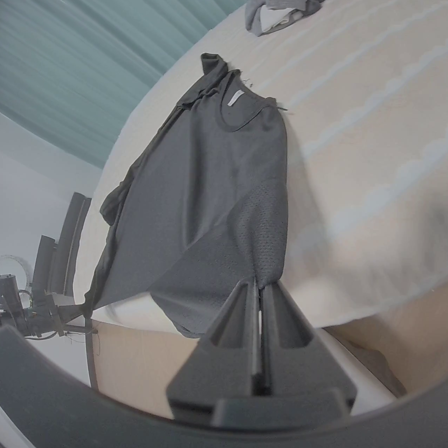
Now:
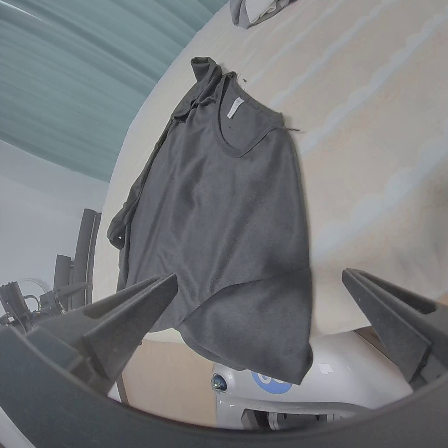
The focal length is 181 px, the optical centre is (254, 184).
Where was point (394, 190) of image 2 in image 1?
[372, 201]
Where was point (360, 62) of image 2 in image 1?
[358, 85]
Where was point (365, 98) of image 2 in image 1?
[357, 119]
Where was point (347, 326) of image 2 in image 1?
[318, 322]
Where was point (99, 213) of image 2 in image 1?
[89, 199]
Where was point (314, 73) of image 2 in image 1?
[315, 90]
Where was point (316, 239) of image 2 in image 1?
[299, 238]
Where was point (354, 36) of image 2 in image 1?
[357, 60]
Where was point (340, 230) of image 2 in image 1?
[321, 232]
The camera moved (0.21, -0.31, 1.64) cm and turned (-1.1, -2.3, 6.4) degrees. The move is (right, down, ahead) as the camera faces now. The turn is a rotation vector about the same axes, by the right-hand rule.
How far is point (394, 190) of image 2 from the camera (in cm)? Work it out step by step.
Same point in image 1: (372, 201)
Lens distortion: too large to triangulate
Depth ≈ 9.6 cm
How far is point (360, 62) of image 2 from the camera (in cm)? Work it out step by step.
Same point in image 1: (358, 85)
Lens distortion: too large to triangulate
Depth ≈ 13.6 cm
